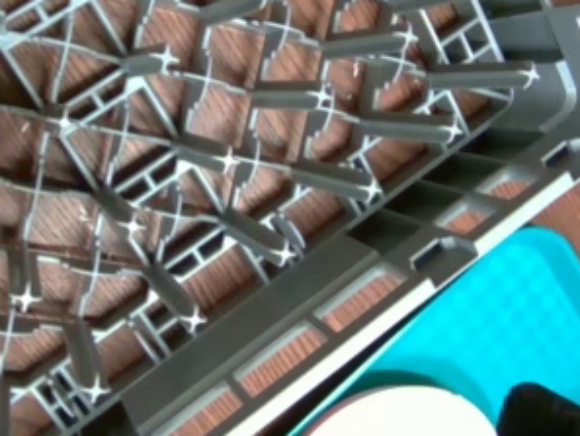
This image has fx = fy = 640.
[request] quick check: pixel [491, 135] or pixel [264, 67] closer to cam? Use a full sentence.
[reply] Weighing pixel [491, 135] against pixel [264, 67] for camera distance, the nearer is pixel [264, 67].
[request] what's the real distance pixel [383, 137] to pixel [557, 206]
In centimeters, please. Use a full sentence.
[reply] Between pixel [383, 137] and pixel [557, 206], the distance is 17.6 cm.
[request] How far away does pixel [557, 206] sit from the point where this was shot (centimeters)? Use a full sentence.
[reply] Pixel [557, 206] has a depth from the camera of 49.2 cm.
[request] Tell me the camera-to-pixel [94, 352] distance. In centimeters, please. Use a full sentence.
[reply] Seen from the camera, pixel [94, 352] lies at a depth of 32.2 cm.
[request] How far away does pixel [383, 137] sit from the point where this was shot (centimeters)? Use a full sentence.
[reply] The distance between the lens and pixel [383, 137] is 38.9 cm.
